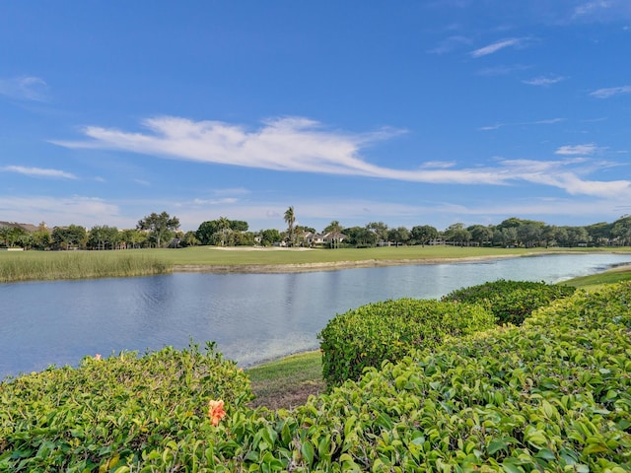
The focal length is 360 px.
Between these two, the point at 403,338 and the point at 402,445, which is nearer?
the point at 402,445

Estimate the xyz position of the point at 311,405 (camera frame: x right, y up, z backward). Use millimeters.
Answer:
(-26, -996, -2096)

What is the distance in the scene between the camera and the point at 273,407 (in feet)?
20.0

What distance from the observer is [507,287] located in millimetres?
8227

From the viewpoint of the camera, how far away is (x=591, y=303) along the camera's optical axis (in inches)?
176

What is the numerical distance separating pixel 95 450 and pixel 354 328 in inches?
134

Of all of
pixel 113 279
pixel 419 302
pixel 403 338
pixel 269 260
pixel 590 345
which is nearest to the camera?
pixel 590 345

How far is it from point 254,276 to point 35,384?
33616 millimetres

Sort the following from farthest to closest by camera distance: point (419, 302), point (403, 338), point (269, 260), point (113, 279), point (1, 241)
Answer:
1. point (1, 241)
2. point (269, 260)
3. point (113, 279)
4. point (419, 302)
5. point (403, 338)

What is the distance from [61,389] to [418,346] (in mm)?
3819

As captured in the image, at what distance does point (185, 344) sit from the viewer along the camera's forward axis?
536 inches

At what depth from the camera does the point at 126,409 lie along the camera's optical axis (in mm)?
2324

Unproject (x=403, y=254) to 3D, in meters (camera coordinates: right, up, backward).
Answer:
(15.59, -3.22, -62.84)

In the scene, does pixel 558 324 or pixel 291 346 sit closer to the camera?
pixel 558 324

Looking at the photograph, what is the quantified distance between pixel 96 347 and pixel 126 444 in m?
14.1

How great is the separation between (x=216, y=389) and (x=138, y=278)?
112ft

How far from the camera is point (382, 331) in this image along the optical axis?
4668 mm

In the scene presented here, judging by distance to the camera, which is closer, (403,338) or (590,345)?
(590,345)

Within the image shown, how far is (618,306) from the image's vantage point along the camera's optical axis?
3.87 metres

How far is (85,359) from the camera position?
12.0ft

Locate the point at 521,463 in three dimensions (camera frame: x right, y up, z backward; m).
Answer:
(0.84, -0.93, -1.46)

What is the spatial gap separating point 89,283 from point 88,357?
31.0m

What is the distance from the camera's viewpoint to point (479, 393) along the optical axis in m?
2.10
